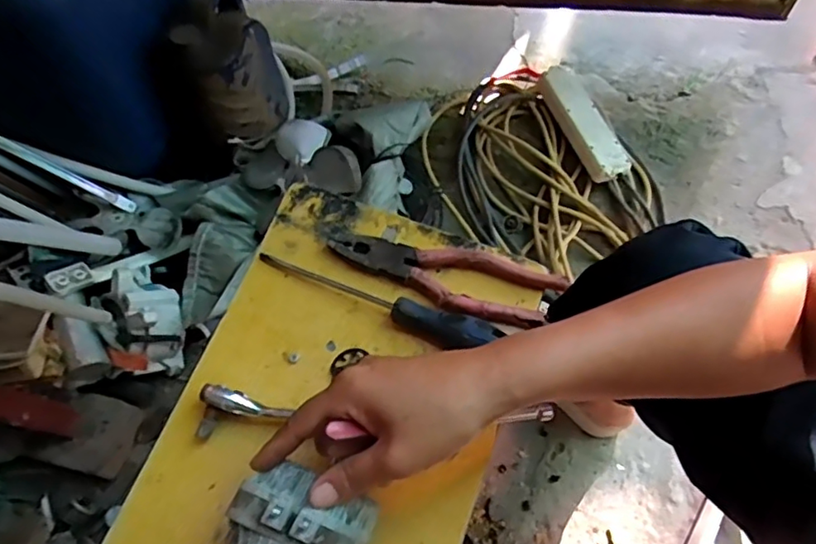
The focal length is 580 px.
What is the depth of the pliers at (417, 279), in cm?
48.0
